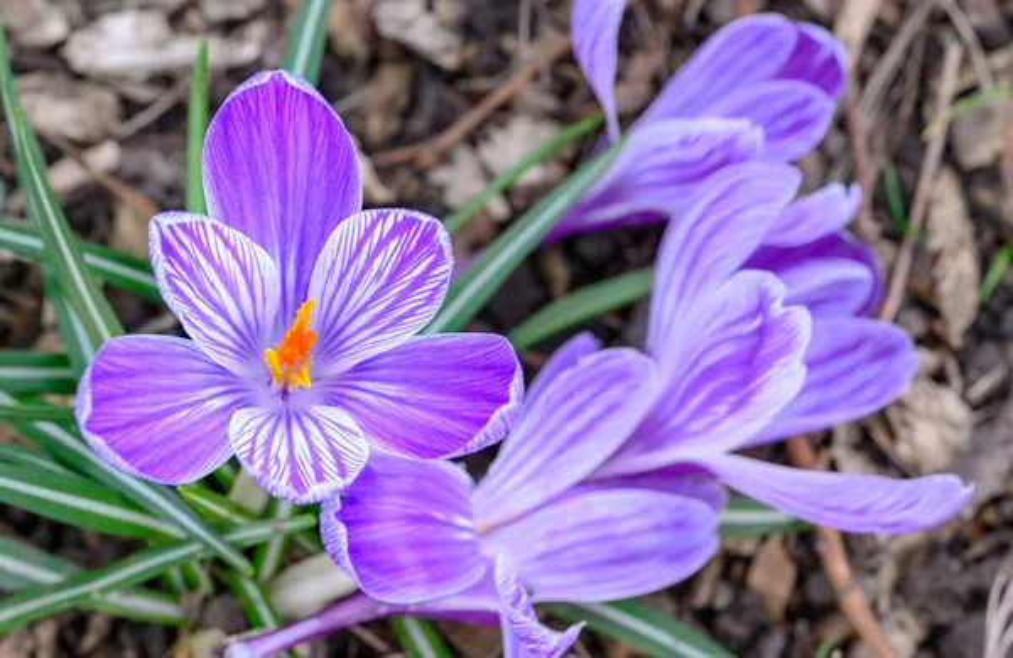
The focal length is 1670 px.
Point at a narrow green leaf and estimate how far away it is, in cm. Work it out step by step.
Location: (512, 248)
Endpoints: (429, 333), (620, 142)
Size in the image = sqrt((620 - 429)^2 + (333 - 142)^2) = 270 px
Actual size ≈ 4.4 cm
Distance from the camera = focal length * actual size / size in the image = 1670 * 4.4 / 270 = 27.2 cm
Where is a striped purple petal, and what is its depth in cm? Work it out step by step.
Location: (281, 172)
Endpoints: (264, 73), (303, 301)
Size in the image = sqrt((303 - 264)^2 + (301 - 73)^2) = 231 px
Actual size ≈ 3.1 cm
Distance from the camera = focal length * actual size / size in the image = 1670 * 3.1 / 231 = 22.4 cm
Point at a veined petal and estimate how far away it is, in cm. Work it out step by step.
Location: (843, 495)
Endpoints: (698, 461), (958, 508)
Size in the image = sqrt((958 - 698)^2 + (508 - 461)^2) = 264 px
Actual size ≈ 3.9 cm
Distance from the camera = focal length * actual size / size in the image = 1670 * 3.9 / 264 = 24.7 cm
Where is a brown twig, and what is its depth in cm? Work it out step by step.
Location: (924, 186)
Endpoints: (890, 321), (958, 44)
Size in the image = sqrt((958 - 890)^2 + (321 - 44)^2) = 285 px
Actual size ≈ 6.0 cm
Distance from the camera = focal length * actual size / size in the image = 1670 * 6.0 / 285 = 35.2 cm
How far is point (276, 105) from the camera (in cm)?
21.8
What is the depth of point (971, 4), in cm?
36.5
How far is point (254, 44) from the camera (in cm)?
33.1
